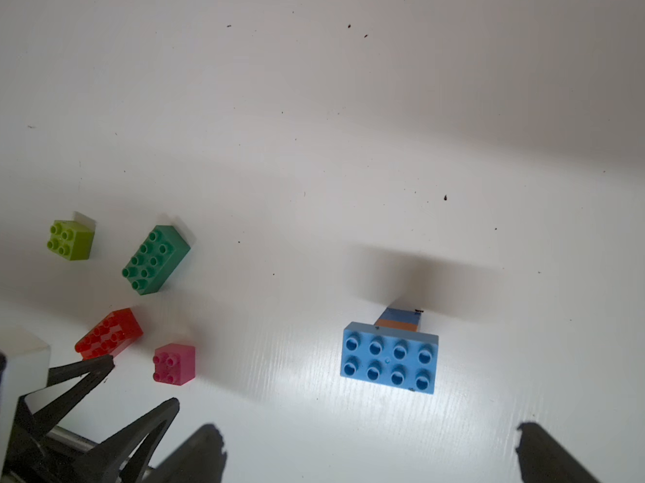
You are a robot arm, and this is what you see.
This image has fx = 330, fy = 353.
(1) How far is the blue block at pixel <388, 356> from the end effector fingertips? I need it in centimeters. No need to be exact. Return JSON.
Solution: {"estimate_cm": 12}
